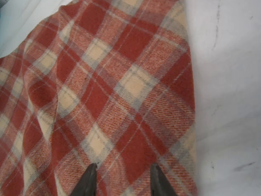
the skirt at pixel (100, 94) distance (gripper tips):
12 centimetres
